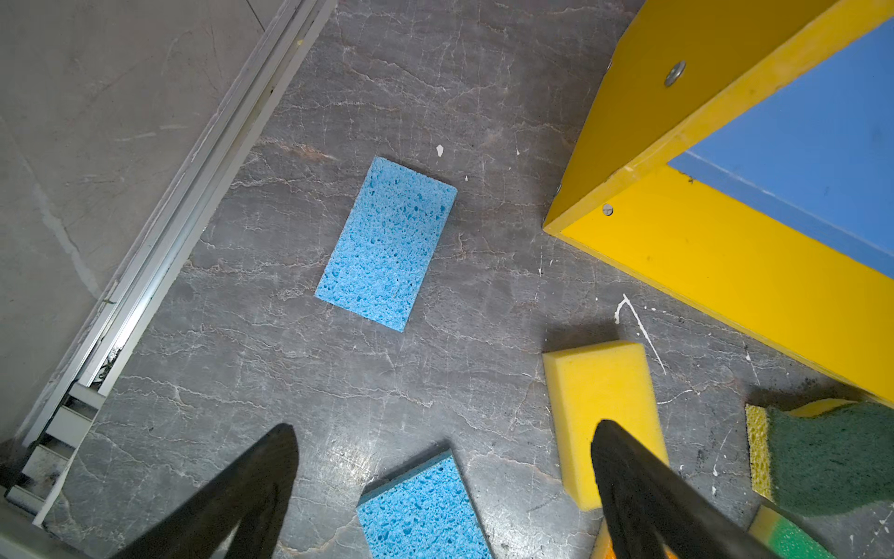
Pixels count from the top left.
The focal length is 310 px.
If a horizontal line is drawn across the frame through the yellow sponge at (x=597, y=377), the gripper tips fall below it.
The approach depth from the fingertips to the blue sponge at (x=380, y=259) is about 16.7 cm.
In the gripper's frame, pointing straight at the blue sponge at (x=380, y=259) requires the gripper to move down.
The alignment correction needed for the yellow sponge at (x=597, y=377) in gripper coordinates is 11.4 cm right and 8.5 cm down.
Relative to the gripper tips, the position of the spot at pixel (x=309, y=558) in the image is lower.
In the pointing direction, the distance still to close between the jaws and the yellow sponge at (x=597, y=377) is 10.9 cm.
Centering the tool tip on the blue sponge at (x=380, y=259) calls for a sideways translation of 5.1 cm left.
